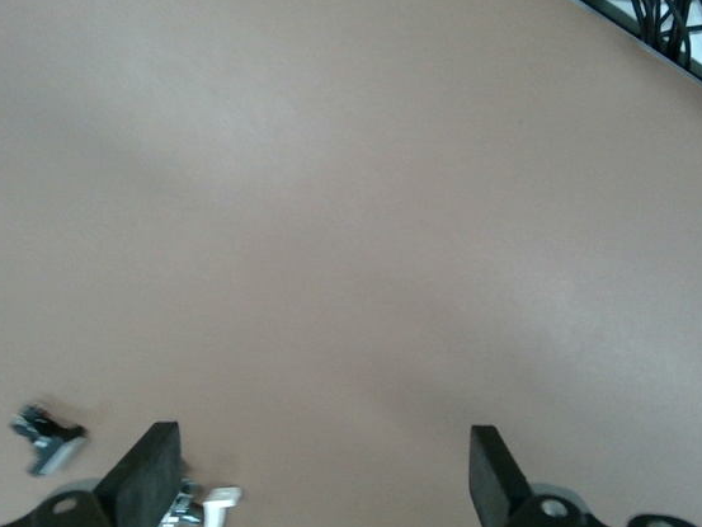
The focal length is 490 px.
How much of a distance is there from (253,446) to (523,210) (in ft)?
1.17

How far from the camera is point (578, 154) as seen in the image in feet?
1.51

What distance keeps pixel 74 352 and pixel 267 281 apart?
0.690 feet

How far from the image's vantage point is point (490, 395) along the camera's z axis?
1.599 ft

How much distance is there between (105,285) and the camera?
486 mm

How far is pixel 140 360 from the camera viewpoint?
493 mm

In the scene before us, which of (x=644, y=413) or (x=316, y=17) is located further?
(x=644, y=413)

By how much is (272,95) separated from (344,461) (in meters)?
0.37

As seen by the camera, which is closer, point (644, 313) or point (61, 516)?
point (61, 516)

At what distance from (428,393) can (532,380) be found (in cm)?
10.4

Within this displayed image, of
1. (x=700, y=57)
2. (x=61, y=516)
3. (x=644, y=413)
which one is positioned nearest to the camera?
(x=61, y=516)

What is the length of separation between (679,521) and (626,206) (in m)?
0.43

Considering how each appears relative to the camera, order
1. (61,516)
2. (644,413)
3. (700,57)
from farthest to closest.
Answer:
(644,413), (700,57), (61,516)

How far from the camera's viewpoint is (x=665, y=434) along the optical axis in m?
0.49

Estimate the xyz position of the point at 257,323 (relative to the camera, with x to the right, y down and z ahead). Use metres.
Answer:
(-0.092, 0.059, 0.486)

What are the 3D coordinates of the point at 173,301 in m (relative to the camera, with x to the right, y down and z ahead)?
(-0.175, 0.038, 0.486)

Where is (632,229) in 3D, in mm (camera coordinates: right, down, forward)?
(270, -33, 466)

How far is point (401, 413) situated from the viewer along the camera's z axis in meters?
0.49

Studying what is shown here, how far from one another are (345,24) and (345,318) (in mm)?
275

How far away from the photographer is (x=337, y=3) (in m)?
0.45

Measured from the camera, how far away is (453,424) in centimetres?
49.1

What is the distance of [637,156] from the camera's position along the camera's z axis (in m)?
0.46

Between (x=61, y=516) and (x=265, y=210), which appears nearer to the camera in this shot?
(x=61, y=516)
